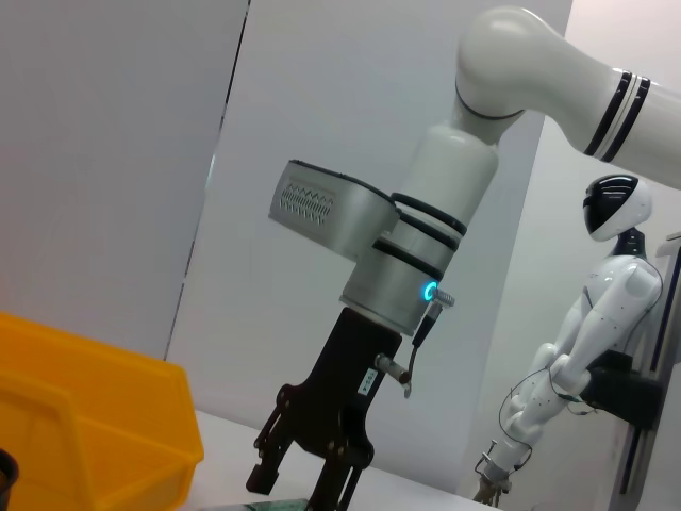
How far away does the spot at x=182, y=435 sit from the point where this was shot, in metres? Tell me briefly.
The z-distance from the camera to the spot at x=182, y=435 is 0.505 metres.
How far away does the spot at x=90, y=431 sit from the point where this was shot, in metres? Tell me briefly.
The z-distance from the camera to the spot at x=90, y=431 is 0.520 metres.
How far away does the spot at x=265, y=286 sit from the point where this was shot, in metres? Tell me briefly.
The z-distance from the camera to the spot at x=265, y=286 is 0.820 metres.
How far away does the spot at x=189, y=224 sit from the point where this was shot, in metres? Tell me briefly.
The z-distance from the camera to the spot at x=189, y=224 is 0.837 metres.
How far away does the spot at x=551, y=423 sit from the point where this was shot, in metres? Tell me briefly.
The z-distance from the camera to the spot at x=551, y=423 is 2.290 metres.
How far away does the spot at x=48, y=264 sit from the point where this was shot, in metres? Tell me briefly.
The z-distance from the camera to the spot at x=48, y=264 is 0.679 metres.
